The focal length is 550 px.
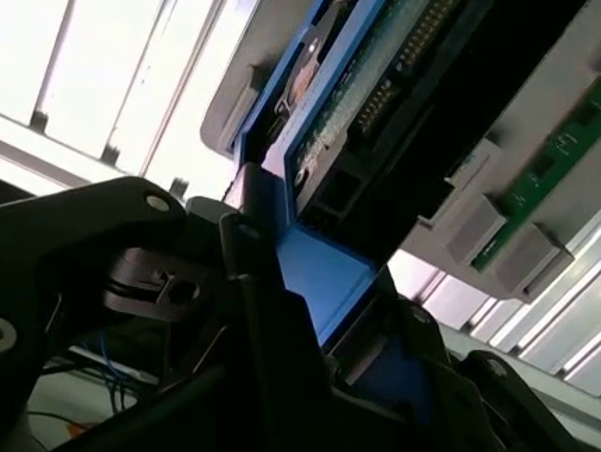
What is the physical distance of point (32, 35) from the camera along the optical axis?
26.3 cm

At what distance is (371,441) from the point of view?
0.272 ft

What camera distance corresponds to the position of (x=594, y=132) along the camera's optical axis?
263 mm

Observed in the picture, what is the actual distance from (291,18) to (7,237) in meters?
0.207

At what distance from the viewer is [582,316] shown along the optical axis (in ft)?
1.145

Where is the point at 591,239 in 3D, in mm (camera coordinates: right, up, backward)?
(164, -8, -324)

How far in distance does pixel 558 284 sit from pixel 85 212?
0.311 meters

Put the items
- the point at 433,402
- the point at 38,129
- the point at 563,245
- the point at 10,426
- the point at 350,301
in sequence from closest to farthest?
the point at 10,426 → the point at 433,402 → the point at 350,301 → the point at 38,129 → the point at 563,245

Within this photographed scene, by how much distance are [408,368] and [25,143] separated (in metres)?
0.258

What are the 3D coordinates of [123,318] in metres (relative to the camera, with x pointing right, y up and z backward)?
(-0.034, -0.018, -0.103)

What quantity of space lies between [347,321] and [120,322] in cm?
5.3

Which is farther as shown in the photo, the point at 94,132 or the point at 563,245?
the point at 563,245

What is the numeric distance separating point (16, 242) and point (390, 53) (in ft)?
0.244

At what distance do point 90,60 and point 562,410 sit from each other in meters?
0.376

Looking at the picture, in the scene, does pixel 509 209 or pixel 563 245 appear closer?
pixel 509 209

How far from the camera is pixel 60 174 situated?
29.8 cm

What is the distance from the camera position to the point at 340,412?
8.5 cm

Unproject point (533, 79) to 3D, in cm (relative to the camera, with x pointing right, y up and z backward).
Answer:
(11.0, 7.0, -27.7)

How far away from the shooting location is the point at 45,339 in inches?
2.77

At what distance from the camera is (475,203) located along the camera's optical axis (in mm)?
301

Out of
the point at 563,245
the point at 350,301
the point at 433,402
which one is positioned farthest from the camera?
the point at 563,245

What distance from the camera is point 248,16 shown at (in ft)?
0.866

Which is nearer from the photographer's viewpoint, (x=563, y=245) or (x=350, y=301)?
(x=350, y=301)
